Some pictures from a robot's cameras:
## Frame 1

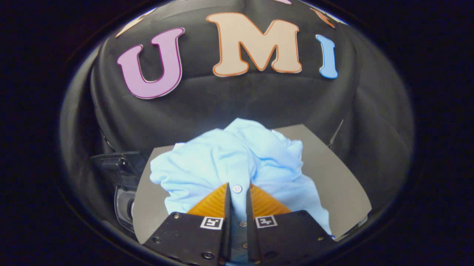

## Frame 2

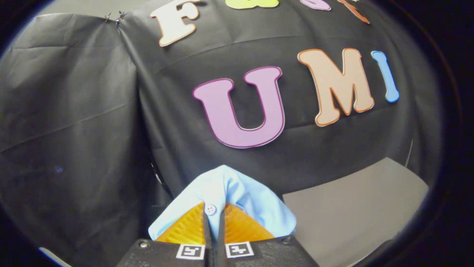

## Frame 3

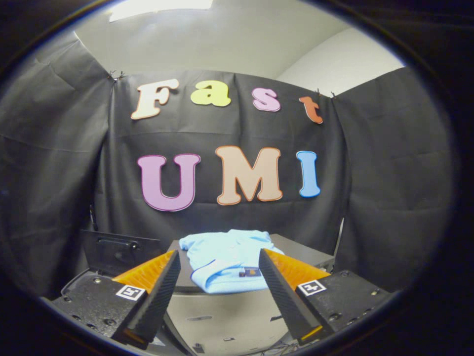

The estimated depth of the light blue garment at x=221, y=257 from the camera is 29.4 cm.
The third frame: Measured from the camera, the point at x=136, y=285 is 6.4 cm away.
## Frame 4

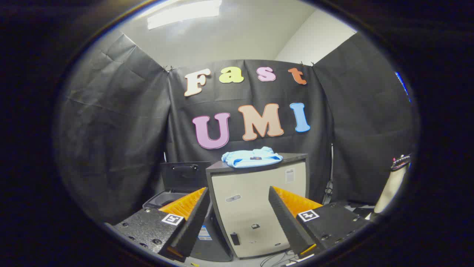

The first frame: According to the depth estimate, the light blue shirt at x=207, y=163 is 14.9 cm from the camera.
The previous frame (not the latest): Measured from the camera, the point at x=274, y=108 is 87.3 cm away.
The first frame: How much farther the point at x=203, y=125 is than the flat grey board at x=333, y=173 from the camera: 33.1 cm.
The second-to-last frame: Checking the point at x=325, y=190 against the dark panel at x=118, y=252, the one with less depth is the dark panel at x=118, y=252.
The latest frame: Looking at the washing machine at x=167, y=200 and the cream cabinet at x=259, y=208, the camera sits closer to the cream cabinet.
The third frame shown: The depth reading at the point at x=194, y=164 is 70.9 cm.
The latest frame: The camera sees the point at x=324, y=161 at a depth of 89.9 cm.
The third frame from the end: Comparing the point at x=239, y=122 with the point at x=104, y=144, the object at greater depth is the point at x=239, y=122.
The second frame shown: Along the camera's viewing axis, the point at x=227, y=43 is 47.4 cm out.
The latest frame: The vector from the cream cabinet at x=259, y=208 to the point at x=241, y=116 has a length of 73.3 cm.
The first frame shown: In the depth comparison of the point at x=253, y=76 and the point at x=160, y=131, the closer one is the point at x=253, y=76.
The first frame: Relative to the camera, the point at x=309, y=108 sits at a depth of 49.1 cm.
